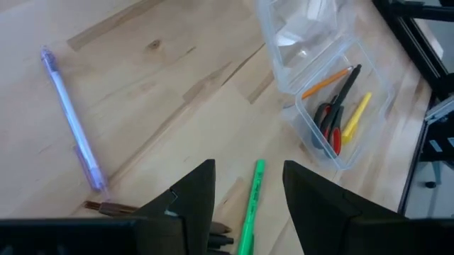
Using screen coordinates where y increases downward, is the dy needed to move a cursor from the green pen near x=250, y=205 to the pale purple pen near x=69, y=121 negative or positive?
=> negative
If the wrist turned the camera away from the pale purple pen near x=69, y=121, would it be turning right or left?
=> right
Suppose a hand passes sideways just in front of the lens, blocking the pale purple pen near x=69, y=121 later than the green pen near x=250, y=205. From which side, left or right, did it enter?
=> right
